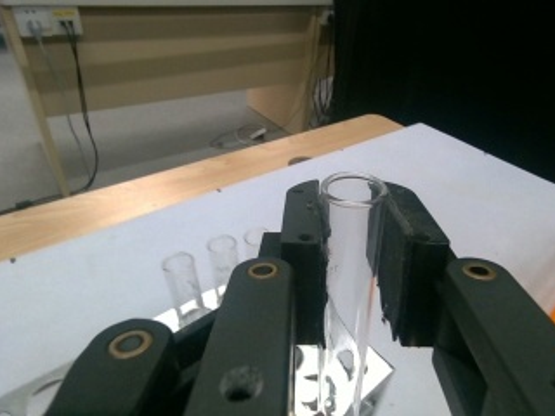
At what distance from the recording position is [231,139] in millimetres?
2071

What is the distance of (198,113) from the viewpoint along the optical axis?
7.638 feet

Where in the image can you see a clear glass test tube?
[346,260]

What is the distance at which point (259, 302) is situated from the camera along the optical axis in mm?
65

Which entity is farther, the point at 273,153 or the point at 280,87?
the point at 280,87

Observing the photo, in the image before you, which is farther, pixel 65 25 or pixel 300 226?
pixel 65 25

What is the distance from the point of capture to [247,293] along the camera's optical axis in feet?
0.22

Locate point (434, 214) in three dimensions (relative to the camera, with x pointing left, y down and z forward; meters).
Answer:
(-0.183, 0.007, 0.425)

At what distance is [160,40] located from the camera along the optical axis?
1.48 metres

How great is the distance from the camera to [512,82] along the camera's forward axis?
41.63 inches

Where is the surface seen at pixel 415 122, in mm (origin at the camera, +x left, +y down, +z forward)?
(-537, -334, 1423)

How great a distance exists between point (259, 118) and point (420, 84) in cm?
115.4

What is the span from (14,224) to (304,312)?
16.86 inches

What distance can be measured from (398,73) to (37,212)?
4.418ft

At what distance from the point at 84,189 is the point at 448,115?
1460 millimetres

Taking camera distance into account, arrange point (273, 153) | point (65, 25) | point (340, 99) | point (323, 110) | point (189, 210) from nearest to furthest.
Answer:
point (189, 210), point (273, 153), point (65, 25), point (340, 99), point (323, 110)

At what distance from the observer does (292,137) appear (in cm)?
61.4

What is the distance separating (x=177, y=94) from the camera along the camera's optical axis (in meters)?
1.64
